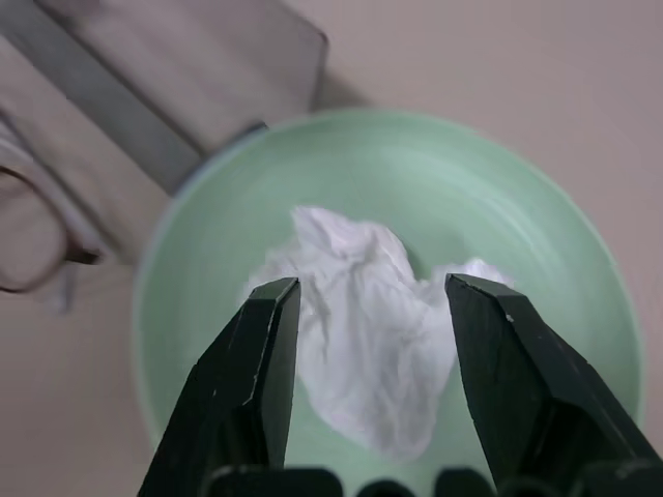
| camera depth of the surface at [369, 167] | 7.7 inches |
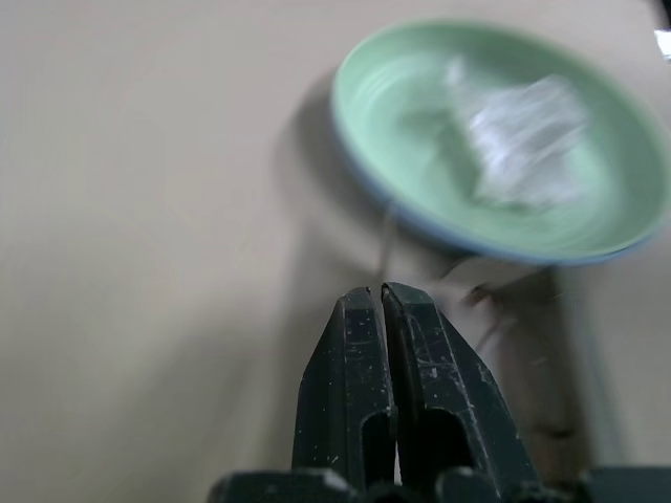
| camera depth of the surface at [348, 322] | 3.0 inches |
